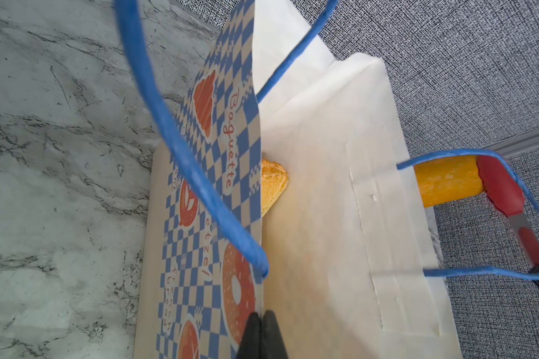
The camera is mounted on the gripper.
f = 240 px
(1) After a 5 cm push forward along its pointing axis, is the end effector still shy of the paper bag at (358, 192)? Write 1 for yes and 0 for no.
Solution: 1
(2) Is the paper bag at (358, 192) left or right of the robot hand?
Solution: Right
